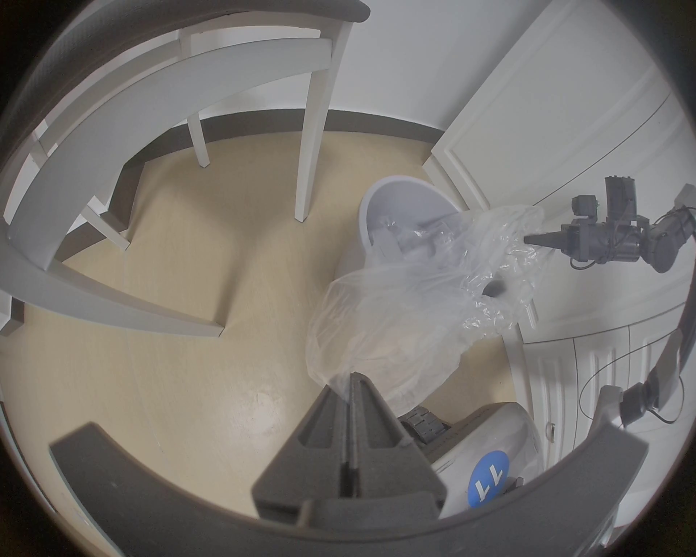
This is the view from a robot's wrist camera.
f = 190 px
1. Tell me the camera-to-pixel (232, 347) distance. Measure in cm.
33.7 cm
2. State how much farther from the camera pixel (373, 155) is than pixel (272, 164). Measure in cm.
14.0 cm
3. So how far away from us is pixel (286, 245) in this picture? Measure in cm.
43.4 cm
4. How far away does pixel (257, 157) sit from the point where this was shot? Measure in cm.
49.3 cm
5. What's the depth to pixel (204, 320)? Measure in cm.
28.7 cm
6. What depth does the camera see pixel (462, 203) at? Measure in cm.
59.3 cm
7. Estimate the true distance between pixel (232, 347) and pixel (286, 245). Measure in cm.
25.7 cm
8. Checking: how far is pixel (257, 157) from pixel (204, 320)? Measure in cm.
50.1 cm
